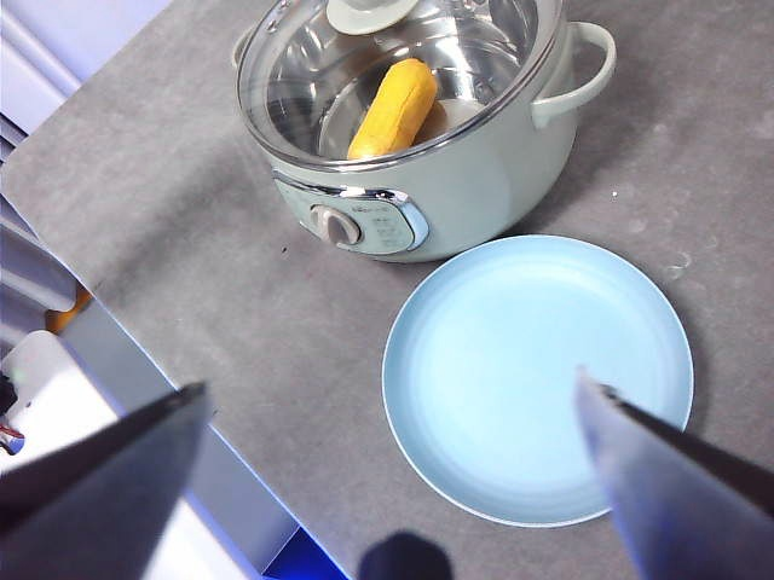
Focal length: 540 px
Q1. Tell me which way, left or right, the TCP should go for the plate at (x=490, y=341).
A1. right

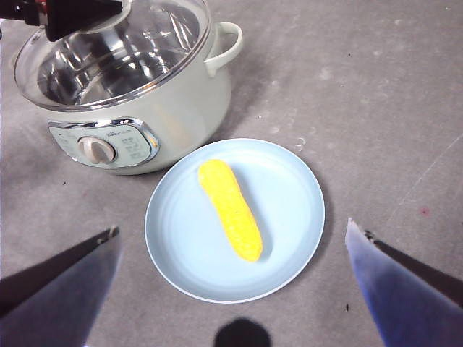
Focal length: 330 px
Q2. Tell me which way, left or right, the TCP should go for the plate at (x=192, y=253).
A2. left

